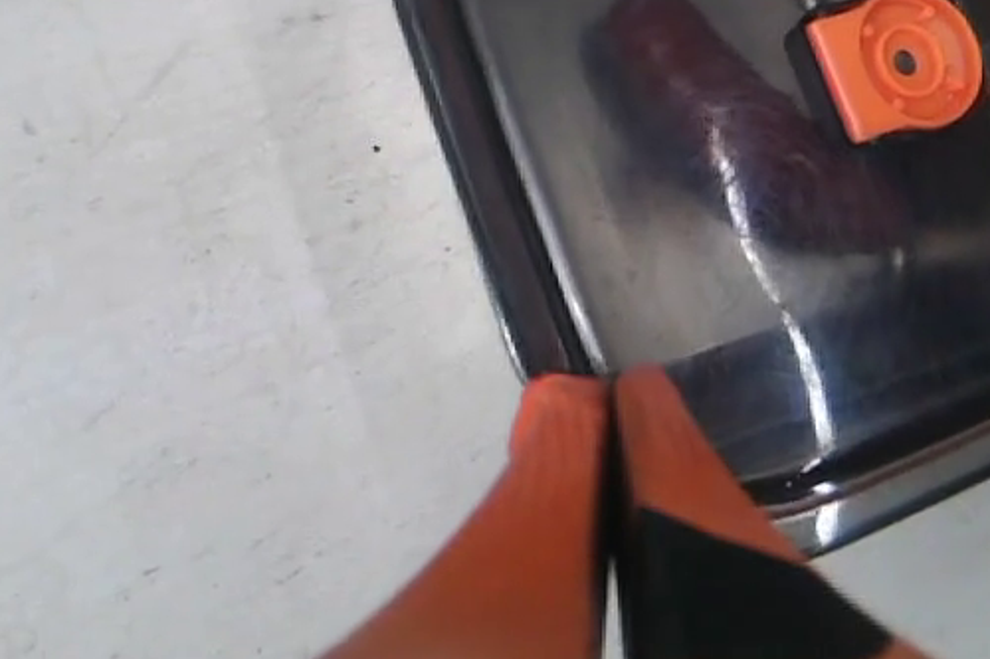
How much is the width of the sausage at (731, 133) (cm)? No need to be exact. Leave out the unit.
4
Figure out the length of the sausage at (731, 133). (Unit: cm) No need to be exact. Leave out the unit.
9
